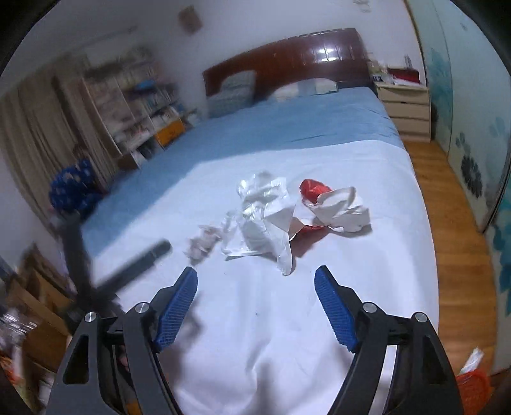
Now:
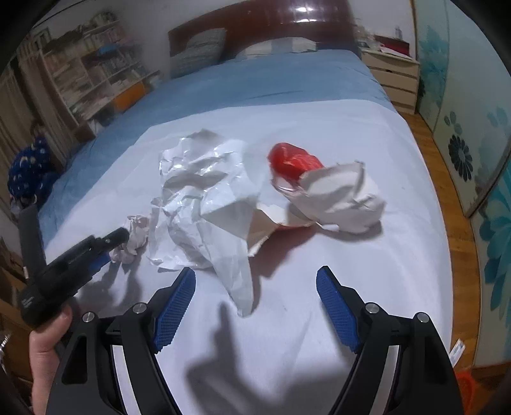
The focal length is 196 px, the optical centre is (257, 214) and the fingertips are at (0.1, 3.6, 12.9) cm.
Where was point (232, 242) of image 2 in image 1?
[280, 232]
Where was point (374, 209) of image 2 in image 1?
[361, 213]
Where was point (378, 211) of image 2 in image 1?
[364, 215]
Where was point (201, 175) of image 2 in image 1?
[264, 196]
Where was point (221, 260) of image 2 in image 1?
[275, 240]
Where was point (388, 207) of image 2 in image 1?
[371, 212]
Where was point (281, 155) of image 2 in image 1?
[308, 186]
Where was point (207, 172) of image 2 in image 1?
[267, 195]
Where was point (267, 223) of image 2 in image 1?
[299, 225]
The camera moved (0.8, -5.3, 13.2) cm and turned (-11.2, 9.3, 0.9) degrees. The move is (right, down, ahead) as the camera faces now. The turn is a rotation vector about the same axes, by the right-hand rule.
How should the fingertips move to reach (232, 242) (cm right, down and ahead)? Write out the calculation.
In image 1: (280, 232)
Lens distortion: small
With the camera's turn undone = (280, 232) rotated by (11.2, -9.3, -0.9) degrees = (248, 193)
Disparity in y = 193 − 242 = -49 px
Pixels from centre = 193 − 214 = -21 px
Depth = (focal length × move down − pixels from centre × move ahead) ÷ disparity = (196 × (-5.3) − (-21) × 13.2) ÷ (-49) = (-1038.8 − (-277.2)) ÷ (-49) = -761.6 ÷ (-49) = 15.5 cm
Right of the camera = (x − centre x) × depth ÷ focal length = (232 − 257) × 15.5 ÷ 196 = -2.0 cm
Down from the camera = (y − centre y) × depth ÷ focal length = (242 − 214) × 15.5 ÷ 196 = 2.2 cm
From the fingertips = (right, down, depth) − fingertips = (-2.0, 2.2, 15.5) − (0.1, 3.6, 12.9) = (-2.1, -1.4, 2.6) cm
Between the fingers? no
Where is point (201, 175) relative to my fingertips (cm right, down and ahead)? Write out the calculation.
In image 1: (264, 196)
Lens distortion: too large to triangulate
Depth ≈ 16.2 cm
Right of the camera ≈ -4.9 cm
Down from the camera ≈ -3.4 cm
From the fingertips = (right, down, depth) − fingertips = (-4.9, -3.4, 16.2) − (0.1, 3.6, 12.9) = (-5.0, -7.0, 3.3) cm
Between the fingers? no
